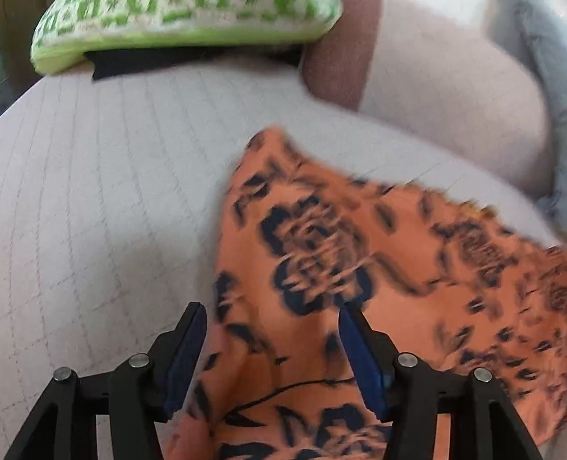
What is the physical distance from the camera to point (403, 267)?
7.33 inches

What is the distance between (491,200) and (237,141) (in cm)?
36.5

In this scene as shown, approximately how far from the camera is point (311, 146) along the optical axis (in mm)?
292

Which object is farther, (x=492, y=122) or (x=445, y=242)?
(x=492, y=122)

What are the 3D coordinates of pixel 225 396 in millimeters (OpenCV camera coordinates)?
(-28, 83, 117)

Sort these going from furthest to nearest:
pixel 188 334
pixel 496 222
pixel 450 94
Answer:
pixel 450 94 → pixel 496 222 → pixel 188 334

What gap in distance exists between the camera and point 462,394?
60 millimetres

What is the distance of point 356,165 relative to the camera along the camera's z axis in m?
0.288

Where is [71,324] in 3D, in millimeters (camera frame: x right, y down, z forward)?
(-144, 64, 138)

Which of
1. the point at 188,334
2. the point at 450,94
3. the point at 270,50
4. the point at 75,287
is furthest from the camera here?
the point at 270,50

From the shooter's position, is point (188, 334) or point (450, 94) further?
point (450, 94)

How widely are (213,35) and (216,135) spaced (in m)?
0.145

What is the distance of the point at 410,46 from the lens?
1.024 ft

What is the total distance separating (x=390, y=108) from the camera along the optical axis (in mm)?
373

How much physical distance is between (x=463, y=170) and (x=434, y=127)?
0.273 ft

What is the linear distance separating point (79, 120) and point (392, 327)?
1.310 feet

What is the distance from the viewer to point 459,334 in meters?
0.166

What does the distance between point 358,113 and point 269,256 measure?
0.323 m

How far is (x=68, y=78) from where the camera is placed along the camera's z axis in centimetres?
31.6

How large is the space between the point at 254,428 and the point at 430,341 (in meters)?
0.127

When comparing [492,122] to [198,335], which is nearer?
[198,335]

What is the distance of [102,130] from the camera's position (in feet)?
0.827

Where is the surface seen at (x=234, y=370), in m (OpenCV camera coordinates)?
(-0.024, 0.070, 0.123)
